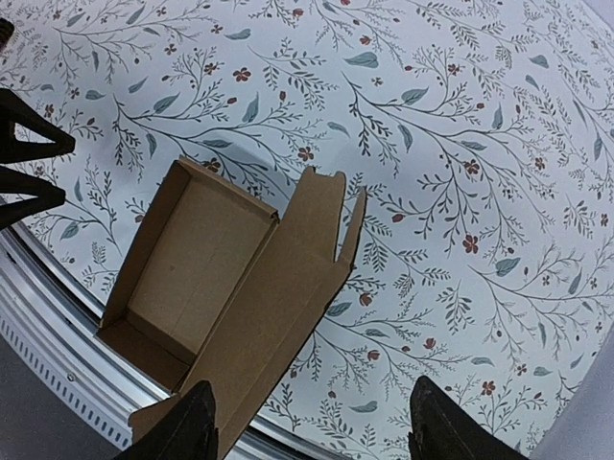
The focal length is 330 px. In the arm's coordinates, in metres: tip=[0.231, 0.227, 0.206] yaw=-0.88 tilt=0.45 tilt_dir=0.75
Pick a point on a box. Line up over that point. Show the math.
Box: pixel (224, 287)
Where the gripper would land: (316, 289)
Gap right in the image: about -0.084 m
Gap up in the image: about 0.002 m
Image right, in the arm's axes = (cos(yaw), sin(yaw)) = (cos(-0.88), sin(-0.88)) = (0.637, -0.771)
Image up, in the arm's axes = (-sin(yaw), cos(yaw)) = (0.771, 0.637)
Move = gap right * image right + gap up * image up = -0.084 * (0.637, -0.771) + 0.002 * (0.771, 0.637) = (-0.052, 0.066) m
Goal = tip + move = (0.231, 0.227) + (-0.052, 0.066) = (0.179, 0.293) m
Distance to move = sqrt((-0.052)^2 + 0.066^2) = 0.084 m
Already lined up (within 0.02 m)? 0.084 >= 0.02, so no
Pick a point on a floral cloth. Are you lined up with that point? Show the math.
Floral cloth: pixel (465, 109)
Where the gripper would land: (316, 289)
Gap right in the image: about 0.157 m
Gap up in the image: about 0.173 m
Image right, in the arm's axes = (cos(yaw), sin(yaw)) = (cos(-0.88), sin(-0.88)) = (0.637, -0.771)
Image up, in the arm's axes = (-sin(yaw), cos(yaw)) = (0.771, 0.637)
Move = gap right * image right + gap up * image up = 0.157 * (0.637, -0.771) + 0.173 * (0.771, 0.637) = (0.233, -0.011) m
Goal = tip + move = (0.231, 0.227) + (0.233, -0.011) = (0.464, 0.216) m
Distance to move = sqrt(0.233^2 + (-0.011)^2) = 0.233 m
Lined up (within 0.02 m)? 0.233 >= 0.02, so no
